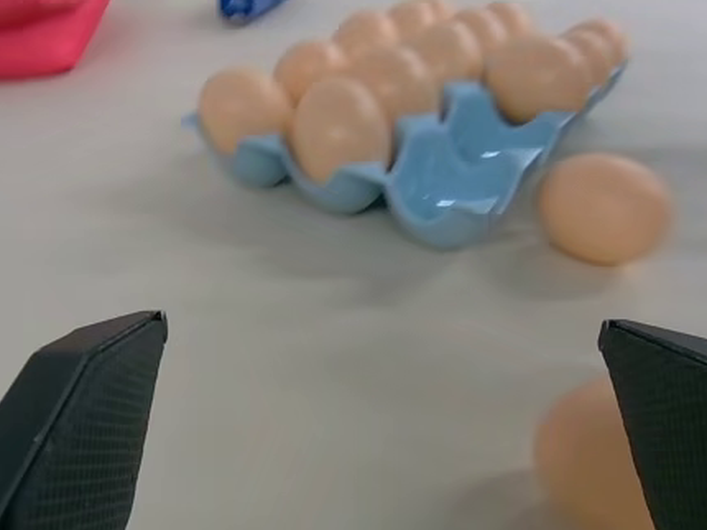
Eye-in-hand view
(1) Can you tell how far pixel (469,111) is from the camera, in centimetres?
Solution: About 29.3 cm from the camera.
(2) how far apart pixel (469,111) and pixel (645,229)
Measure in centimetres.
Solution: Around 10.0 cm, point to point.
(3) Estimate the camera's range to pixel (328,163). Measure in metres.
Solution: Maybe 0.245 m.
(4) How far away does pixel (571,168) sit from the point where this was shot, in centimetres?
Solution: Its depth is about 24.3 cm.
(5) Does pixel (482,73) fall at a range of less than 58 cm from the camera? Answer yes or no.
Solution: Yes.
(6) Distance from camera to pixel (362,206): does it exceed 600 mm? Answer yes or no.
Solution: No.
